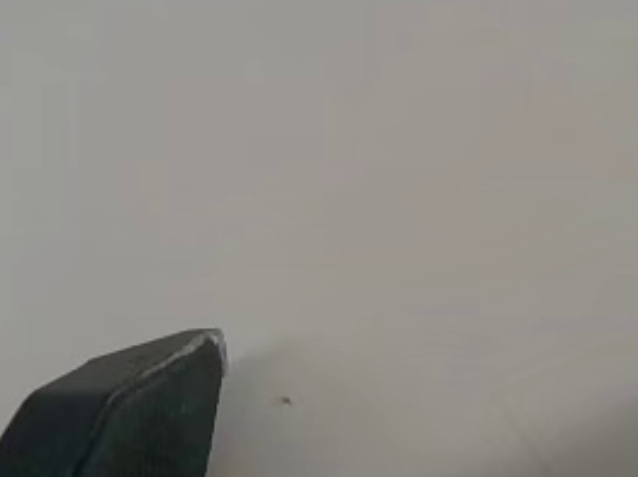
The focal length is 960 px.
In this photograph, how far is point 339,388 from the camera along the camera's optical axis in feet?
0.353

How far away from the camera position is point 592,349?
0.103 meters

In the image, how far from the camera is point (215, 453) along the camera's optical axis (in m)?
0.107

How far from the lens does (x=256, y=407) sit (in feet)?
0.356

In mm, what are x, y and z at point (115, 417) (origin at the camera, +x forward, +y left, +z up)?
(77, 15, -14)

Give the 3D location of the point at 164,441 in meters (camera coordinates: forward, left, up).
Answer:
(0.085, 0.013, -0.018)

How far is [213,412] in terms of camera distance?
93 mm

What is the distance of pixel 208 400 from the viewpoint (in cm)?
9.4

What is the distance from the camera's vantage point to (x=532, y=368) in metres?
0.104

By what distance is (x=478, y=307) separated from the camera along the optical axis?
109 mm

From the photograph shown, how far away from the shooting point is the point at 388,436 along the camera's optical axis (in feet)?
0.339
